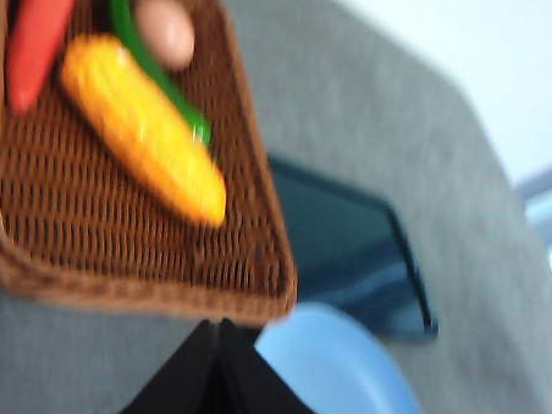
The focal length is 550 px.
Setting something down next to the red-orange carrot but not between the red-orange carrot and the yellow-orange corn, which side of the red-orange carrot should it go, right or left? left
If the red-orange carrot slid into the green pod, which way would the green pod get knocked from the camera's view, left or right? right
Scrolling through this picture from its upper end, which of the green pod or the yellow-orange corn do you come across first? the green pod
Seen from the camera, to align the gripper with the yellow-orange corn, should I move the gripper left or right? left
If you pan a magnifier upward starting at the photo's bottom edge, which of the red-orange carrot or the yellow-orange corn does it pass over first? the yellow-orange corn
